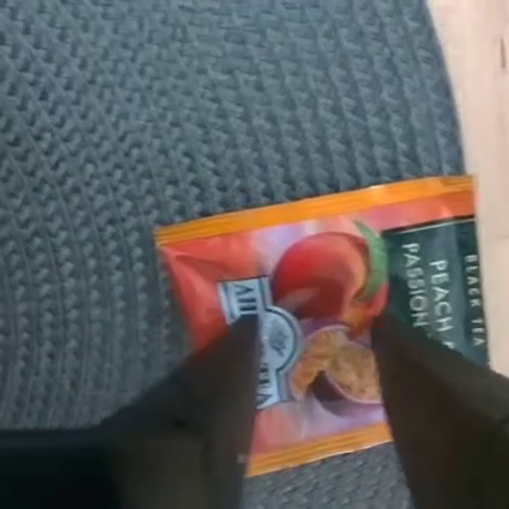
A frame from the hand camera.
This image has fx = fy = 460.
<question>how far is the large orange sachet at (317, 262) away from the gripper tips
Measure in m. Tell me briefly.</question>
<answer>About 0.024 m.</answer>
